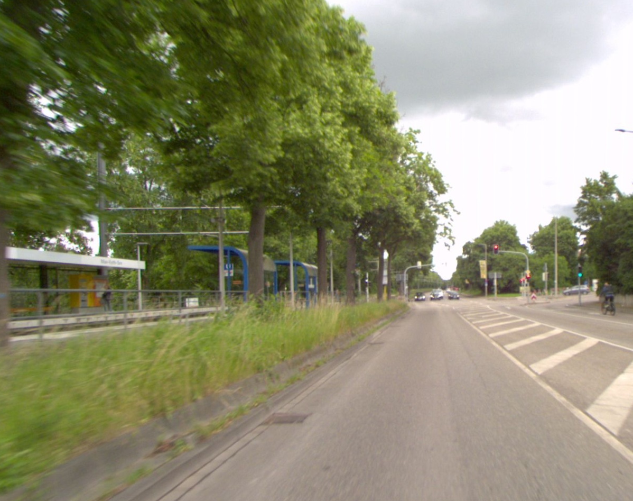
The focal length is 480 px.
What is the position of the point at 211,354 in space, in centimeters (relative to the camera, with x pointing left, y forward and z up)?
(143, 747, -153)

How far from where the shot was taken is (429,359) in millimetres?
11568

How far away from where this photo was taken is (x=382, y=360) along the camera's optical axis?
12133mm

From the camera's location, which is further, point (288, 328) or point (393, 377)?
point (288, 328)

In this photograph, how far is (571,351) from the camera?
11.4m

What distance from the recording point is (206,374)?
269 inches

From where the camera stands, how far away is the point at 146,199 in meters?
35.8

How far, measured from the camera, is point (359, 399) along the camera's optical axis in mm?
7733

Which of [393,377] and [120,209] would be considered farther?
[393,377]

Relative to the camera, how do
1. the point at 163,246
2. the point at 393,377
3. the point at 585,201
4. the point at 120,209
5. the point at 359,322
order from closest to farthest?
1. the point at 120,209
2. the point at 393,377
3. the point at 359,322
4. the point at 585,201
5. the point at 163,246

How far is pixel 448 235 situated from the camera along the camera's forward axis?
34688mm

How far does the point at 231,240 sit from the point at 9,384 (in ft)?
134

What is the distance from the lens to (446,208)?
35045 millimetres

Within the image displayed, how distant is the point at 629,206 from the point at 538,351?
21.4m

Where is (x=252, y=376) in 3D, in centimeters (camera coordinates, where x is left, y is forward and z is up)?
(91, 778, -197)

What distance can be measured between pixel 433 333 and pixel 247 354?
11801 mm

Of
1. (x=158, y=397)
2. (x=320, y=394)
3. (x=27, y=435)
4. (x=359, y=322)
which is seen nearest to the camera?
(x=27, y=435)

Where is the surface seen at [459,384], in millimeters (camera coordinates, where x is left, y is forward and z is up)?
(-2667, 8442, -2481)

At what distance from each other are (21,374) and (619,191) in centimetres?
3298

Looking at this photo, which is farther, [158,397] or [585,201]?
[585,201]

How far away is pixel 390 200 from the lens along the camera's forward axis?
939 inches

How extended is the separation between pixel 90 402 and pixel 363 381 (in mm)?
5084

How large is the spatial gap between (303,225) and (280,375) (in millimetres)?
11888
